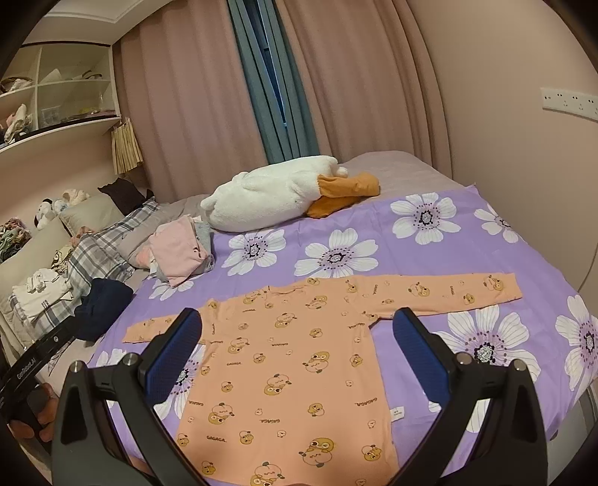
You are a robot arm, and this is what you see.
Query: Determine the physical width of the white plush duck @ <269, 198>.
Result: 21 cm
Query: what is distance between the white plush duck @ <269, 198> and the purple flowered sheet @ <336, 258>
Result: 30 cm
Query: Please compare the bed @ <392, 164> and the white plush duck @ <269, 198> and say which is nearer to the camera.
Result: the white plush duck
